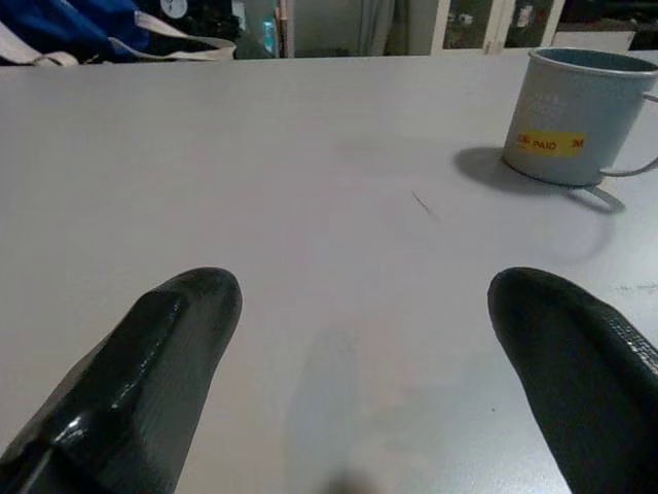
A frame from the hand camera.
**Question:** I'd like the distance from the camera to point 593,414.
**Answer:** Looks like 7.0 centimeters.

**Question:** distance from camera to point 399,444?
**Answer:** The depth is 13.9 centimeters.

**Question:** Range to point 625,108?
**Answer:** About 26.6 centimeters.

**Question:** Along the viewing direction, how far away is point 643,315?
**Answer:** I'd estimate 19.2 centimeters.

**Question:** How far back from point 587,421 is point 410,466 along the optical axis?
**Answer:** Something like 6.2 centimeters.

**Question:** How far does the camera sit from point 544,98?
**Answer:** Around 28.5 centimeters.

